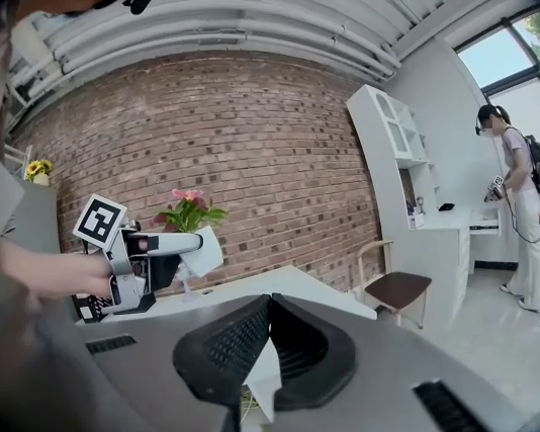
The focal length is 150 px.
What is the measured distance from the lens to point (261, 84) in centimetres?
97.0

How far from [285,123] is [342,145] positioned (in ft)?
1.656

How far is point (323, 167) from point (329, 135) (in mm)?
312

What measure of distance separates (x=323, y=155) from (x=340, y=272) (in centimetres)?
87.3

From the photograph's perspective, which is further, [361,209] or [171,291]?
[361,209]

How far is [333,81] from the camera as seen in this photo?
3.956ft

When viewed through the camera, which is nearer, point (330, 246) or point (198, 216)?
point (198, 216)

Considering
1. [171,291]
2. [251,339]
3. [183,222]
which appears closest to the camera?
[251,339]

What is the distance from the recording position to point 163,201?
0.744 meters

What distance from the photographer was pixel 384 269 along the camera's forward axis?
1155mm

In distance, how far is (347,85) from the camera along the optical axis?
126.5 cm

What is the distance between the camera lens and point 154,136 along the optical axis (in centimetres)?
74.7

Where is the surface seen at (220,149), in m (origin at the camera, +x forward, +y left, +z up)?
(0.854, 0.293, 0.398)

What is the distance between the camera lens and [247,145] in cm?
90.0

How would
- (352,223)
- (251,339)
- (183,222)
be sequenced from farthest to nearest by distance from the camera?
(352,223)
(183,222)
(251,339)

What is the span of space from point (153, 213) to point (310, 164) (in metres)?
1.024

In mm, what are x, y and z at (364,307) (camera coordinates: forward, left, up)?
(345, -263, -255)

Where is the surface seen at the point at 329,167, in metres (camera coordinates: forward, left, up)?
(1.057, -0.434, 0.361)

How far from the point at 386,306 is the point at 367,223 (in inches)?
26.09

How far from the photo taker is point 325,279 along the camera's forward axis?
967 mm

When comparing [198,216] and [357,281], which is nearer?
[198,216]

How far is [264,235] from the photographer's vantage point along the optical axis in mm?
880

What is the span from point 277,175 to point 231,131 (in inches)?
16.06
